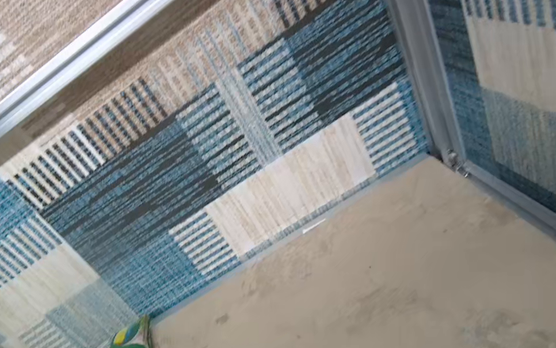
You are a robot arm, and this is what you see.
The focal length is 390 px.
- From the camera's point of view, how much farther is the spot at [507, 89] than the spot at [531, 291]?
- 7.1 centimeters
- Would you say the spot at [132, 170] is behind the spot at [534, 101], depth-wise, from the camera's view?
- yes
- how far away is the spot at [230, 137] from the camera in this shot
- 57.6 centimeters
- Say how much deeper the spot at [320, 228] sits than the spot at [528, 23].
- 20.0 centimeters
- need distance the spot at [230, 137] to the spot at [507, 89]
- 32.5 centimeters
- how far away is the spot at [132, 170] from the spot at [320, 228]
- 29.5 centimeters
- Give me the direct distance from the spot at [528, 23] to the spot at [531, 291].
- 22.9 centimeters
